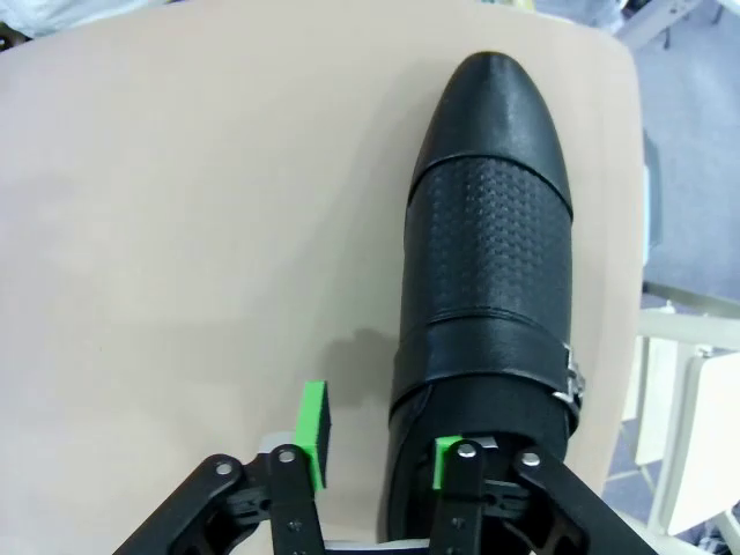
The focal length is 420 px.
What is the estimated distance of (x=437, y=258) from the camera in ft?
0.537

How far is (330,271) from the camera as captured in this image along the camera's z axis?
0.215m

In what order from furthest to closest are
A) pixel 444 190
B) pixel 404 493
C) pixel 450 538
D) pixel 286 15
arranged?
pixel 286 15, pixel 444 190, pixel 404 493, pixel 450 538

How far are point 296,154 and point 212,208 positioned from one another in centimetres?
5.4

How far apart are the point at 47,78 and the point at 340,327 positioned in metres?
0.266

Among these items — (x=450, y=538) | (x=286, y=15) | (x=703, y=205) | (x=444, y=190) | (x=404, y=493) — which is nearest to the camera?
(x=450, y=538)

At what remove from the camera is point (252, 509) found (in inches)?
3.67

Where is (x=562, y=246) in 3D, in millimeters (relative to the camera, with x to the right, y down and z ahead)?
(82, -17, 166)

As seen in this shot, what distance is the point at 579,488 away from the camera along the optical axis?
0.082m

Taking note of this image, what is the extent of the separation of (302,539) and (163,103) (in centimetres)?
23.0

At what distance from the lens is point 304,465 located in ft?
0.318

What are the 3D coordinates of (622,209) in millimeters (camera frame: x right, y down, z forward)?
(149, -45, 213)

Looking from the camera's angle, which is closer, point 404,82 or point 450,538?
point 450,538

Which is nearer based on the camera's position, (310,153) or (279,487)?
(279,487)

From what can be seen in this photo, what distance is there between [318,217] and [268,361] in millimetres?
81

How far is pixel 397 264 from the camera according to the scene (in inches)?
8.46

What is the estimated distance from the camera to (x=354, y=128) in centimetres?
20.9

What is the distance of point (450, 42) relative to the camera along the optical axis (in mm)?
205

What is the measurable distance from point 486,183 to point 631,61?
16.4cm

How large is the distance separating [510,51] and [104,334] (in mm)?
291

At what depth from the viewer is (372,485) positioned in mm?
225

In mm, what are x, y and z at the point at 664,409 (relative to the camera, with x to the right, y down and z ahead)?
(612, 255, 693)

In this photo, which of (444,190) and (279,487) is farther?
(444,190)
